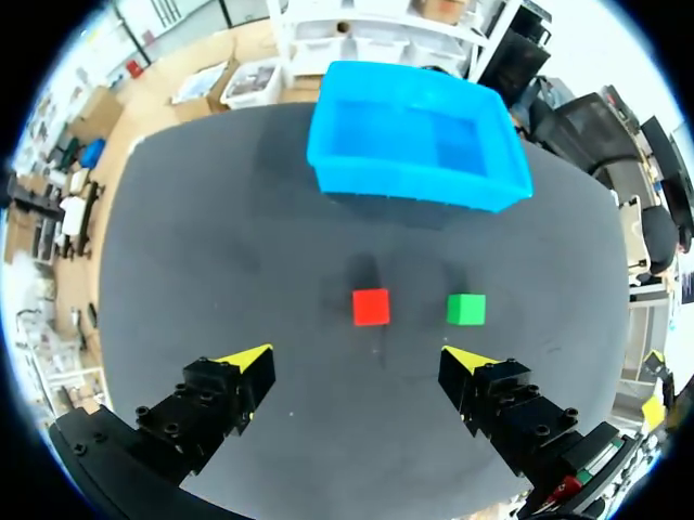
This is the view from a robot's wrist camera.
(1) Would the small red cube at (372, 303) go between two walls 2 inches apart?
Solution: Yes
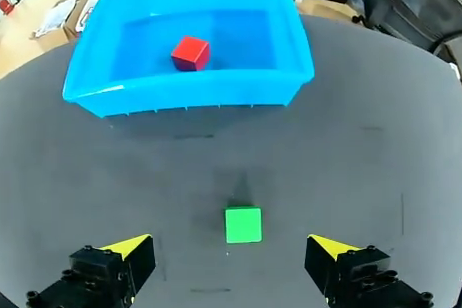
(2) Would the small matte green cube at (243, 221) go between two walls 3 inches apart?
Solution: Yes
